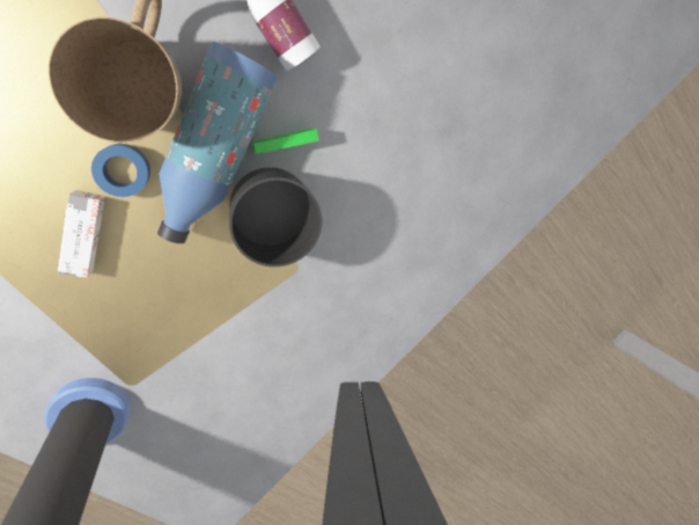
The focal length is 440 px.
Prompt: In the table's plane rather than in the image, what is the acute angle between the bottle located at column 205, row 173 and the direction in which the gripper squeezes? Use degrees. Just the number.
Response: 62

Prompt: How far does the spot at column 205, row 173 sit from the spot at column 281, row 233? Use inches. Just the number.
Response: 5.1

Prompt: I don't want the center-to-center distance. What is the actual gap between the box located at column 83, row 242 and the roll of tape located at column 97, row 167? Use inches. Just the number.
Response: 0.4

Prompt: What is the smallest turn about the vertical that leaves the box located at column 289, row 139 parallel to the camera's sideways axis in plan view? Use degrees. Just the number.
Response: 10

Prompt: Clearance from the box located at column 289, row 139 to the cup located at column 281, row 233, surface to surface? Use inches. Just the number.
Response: 0.7

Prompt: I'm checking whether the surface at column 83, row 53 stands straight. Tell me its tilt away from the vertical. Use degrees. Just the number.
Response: 4

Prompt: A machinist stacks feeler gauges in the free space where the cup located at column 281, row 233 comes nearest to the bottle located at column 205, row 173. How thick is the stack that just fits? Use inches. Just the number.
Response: 0.3

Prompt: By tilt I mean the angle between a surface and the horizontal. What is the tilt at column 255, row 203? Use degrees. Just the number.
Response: 0

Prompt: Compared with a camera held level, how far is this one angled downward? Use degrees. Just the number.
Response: 64

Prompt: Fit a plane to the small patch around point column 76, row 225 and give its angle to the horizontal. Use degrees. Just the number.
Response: 0

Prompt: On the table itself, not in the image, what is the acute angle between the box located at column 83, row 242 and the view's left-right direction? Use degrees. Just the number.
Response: 72

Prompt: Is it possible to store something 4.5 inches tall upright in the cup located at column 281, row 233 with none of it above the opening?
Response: No

